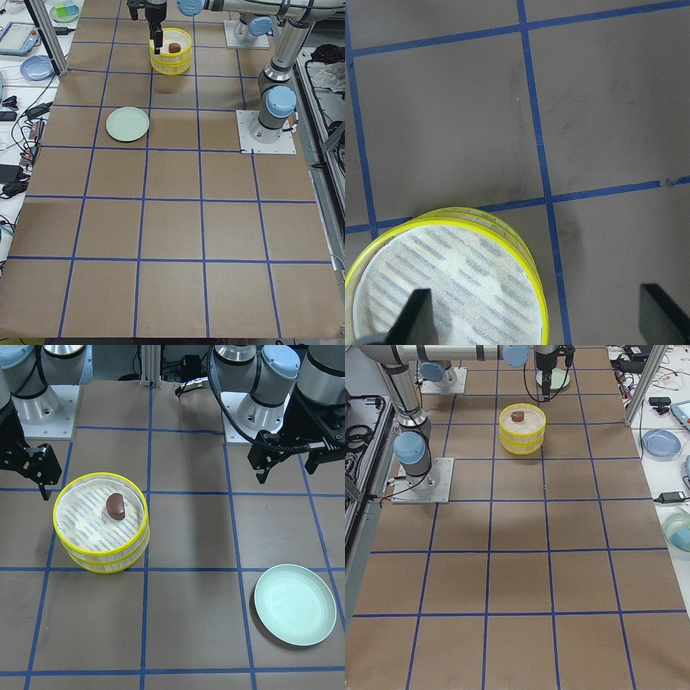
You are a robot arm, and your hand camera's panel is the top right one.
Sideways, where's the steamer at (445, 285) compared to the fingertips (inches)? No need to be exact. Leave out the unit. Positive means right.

-3

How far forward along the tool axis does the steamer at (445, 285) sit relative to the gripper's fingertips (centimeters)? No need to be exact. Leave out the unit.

22

